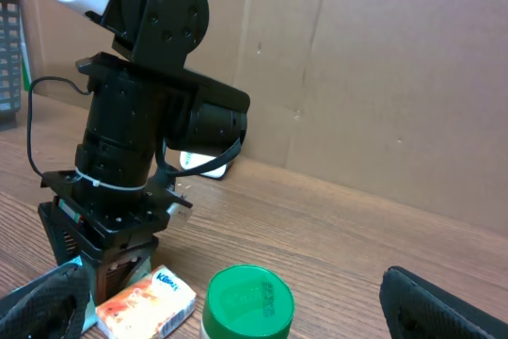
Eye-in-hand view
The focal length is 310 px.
Input: How far left/right must the TCP travel to sit in line with the jar @ (248, 307)?
Output: right by 0.8 cm
Input: How far left/right must the TCP travel to sit in line with the barcode label @ (175, 321)?
(A) right by 5.5 cm
(B) left by 5.5 cm
Output: B
Input: How far is the barcode label @ (175, 321) from the tool's pointing line, up or down, in the wrist camera image?
(A) up by 16.6 cm
(B) down by 16.6 cm
Output: B
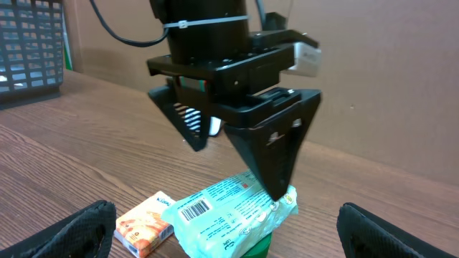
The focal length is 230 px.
Input: How far left/right must the TCP travel to sit in line with the barcode label @ (193, 211)?
(A) right by 2.8 cm
(B) left by 2.8 cm
Output: B
Input: How far left/right must the TCP travel to sit in line with the packet @ (142, 231)?
(A) right by 9.9 cm
(B) left by 9.9 cm
Output: B
Input: How far is the packet @ (142, 231) from the tool's pointing line, up or down, in the wrist camera image?
(A) up by 15.0 cm
(B) down by 15.0 cm
Output: B
